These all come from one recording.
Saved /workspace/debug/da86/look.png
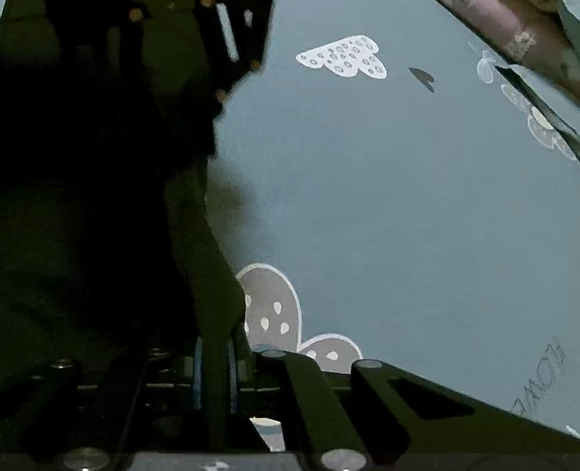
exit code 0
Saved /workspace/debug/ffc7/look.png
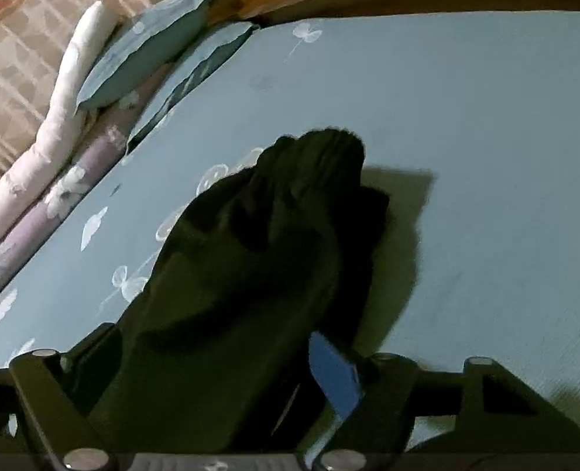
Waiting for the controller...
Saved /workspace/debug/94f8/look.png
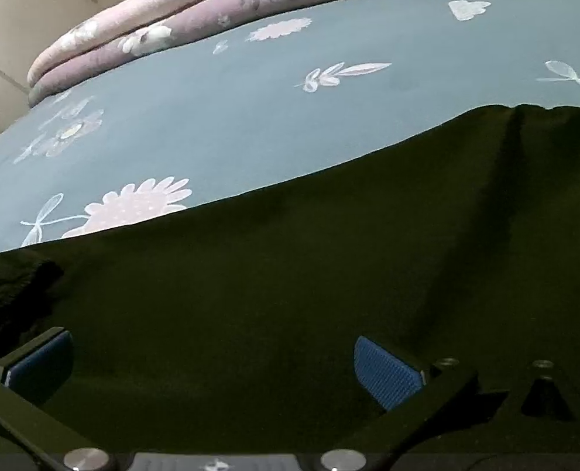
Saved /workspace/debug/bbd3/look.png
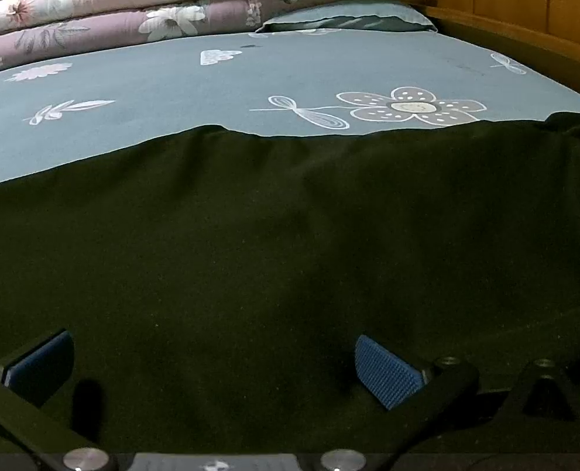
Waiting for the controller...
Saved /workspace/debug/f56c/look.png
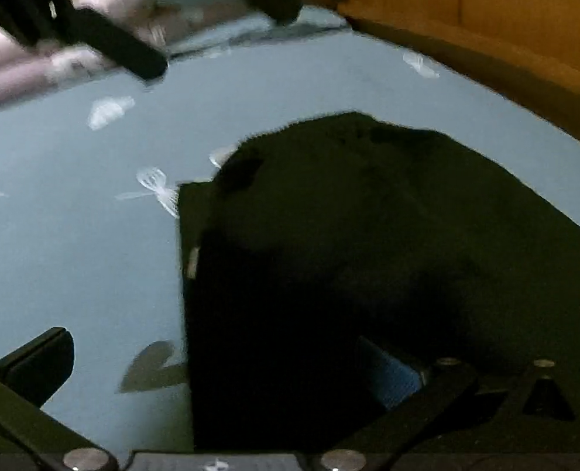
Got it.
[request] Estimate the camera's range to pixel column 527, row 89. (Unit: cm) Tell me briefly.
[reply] The camera is 45.1 centimeters from pixel column 527, row 89.
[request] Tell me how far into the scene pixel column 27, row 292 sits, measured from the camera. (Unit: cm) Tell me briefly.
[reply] The camera is 27.6 centimeters from pixel column 27, row 292.
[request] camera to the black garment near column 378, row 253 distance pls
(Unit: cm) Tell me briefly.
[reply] It's roughly 22.5 centimeters from the lens.
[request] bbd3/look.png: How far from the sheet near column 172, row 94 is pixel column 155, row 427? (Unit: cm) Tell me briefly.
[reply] Around 42.9 centimeters, point to point.
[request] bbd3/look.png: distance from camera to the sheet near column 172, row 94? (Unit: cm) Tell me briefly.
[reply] 48.1 centimeters.
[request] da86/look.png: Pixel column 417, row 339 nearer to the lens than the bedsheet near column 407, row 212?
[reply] Yes
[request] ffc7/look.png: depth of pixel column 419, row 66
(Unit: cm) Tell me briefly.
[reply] The camera is 33.5 centimeters from pixel column 419, row 66.
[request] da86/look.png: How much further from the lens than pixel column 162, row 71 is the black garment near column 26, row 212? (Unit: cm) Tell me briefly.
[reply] Depth difference is 5.6 centimeters.
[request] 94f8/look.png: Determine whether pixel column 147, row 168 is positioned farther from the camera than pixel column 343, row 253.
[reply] Yes
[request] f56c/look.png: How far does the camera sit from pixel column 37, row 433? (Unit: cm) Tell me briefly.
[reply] About 5.7 centimeters.
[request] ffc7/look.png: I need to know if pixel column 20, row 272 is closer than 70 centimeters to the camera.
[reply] No
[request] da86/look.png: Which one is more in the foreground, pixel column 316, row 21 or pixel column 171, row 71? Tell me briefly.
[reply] It's pixel column 171, row 71.
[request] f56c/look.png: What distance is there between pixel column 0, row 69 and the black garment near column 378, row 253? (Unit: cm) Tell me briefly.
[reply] The distance is about 104.6 centimeters.
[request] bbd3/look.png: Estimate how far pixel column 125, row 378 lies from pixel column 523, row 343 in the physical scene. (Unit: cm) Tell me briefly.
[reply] About 14.7 centimeters apart.
